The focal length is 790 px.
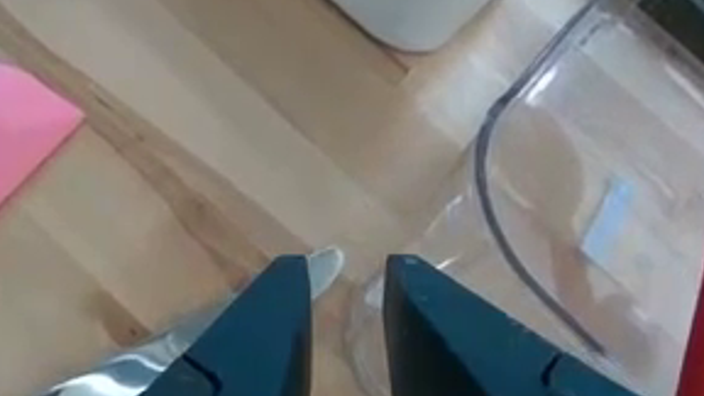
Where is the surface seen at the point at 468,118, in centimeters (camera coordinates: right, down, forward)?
(4.4, -3.1, 31.4)

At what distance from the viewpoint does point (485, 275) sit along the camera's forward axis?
285 millimetres

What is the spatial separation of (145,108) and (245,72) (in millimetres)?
41

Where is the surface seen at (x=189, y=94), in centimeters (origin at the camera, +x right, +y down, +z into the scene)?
(-5.7, -3.6, 27.0)

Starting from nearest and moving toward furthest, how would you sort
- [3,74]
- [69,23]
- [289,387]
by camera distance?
[289,387] < [3,74] < [69,23]

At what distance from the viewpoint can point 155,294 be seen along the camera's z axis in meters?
0.236

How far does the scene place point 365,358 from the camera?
0.833ft

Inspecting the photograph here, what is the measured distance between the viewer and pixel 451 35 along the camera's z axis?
1.034ft

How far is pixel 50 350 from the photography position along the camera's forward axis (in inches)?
8.54

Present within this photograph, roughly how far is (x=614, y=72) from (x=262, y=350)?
12.40 inches

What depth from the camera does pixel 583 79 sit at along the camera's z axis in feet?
1.145

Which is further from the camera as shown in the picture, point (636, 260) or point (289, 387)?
point (636, 260)

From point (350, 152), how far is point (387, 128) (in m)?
0.020

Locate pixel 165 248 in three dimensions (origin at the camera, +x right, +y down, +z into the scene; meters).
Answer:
(-0.058, 0.015, 0.243)

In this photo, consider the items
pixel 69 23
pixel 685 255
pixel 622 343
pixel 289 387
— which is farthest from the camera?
pixel 685 255

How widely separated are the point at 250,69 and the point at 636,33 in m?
0.192

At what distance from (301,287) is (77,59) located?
0.636 ft

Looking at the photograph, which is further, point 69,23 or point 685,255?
point 685,255

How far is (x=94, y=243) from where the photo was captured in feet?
0.770

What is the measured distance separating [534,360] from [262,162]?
20.0 cm

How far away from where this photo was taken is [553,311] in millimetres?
282

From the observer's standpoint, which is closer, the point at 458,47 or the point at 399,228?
the point at 399,228

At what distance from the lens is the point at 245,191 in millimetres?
262
